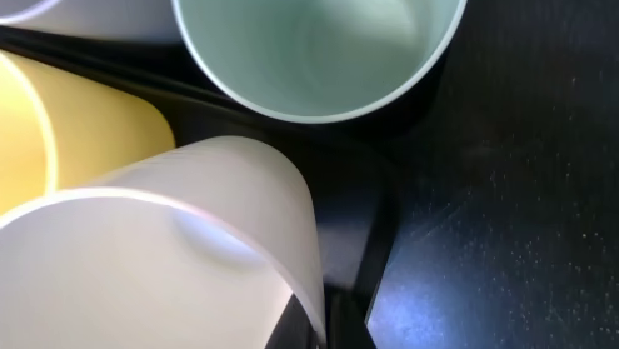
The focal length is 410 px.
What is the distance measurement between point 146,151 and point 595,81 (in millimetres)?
190

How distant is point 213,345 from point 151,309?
2.1 centimetres

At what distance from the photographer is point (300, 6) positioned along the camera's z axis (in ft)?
0.579

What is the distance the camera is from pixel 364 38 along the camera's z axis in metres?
0.183

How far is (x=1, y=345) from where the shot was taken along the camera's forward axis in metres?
0.090

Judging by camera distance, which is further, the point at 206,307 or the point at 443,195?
the point at 443,195

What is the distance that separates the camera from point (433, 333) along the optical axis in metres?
0.193

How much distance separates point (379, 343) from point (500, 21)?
15.8cm

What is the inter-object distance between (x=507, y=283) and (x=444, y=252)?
3.1 cm

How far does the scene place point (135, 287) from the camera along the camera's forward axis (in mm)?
123

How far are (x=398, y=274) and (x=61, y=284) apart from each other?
13.9 centimetres

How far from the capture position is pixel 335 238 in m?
0.198

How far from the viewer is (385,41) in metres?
0.181

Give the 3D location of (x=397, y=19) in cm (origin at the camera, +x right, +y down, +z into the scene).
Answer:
(3.9, -6.8, 17.9)

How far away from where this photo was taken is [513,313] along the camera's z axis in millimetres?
184

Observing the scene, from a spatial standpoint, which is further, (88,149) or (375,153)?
(375,153)

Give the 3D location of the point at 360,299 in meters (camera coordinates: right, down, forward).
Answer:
(0.025, 0.061, 0.199)

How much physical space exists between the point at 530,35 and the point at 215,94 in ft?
0.474

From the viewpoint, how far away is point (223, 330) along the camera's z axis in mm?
126

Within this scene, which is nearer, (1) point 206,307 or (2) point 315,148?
(1) point 206,307

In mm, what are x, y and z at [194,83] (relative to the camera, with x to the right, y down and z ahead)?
(-57, -45, 203)
